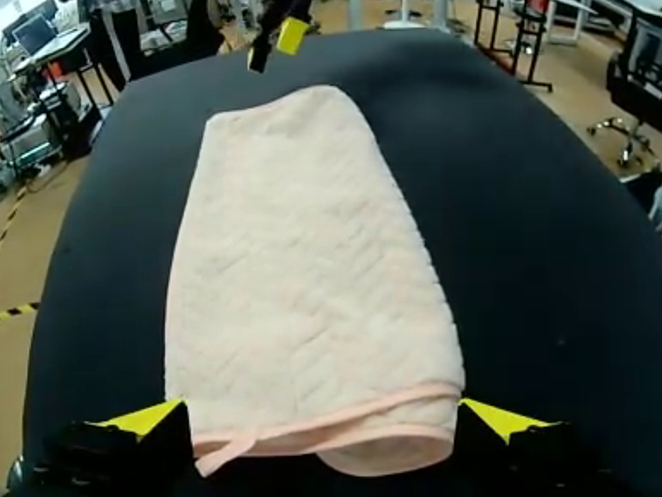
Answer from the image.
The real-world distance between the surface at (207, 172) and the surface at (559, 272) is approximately 34.0cm.
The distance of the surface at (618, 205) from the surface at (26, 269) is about 200.0cm.
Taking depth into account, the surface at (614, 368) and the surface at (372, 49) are 59.4cm apart.
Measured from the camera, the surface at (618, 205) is 32.3cm away.
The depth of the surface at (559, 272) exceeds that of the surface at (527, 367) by 4.8cm.
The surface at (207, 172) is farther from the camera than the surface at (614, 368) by 12.4cm.
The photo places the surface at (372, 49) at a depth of 57.5cm.
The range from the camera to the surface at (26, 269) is 127.0cm.
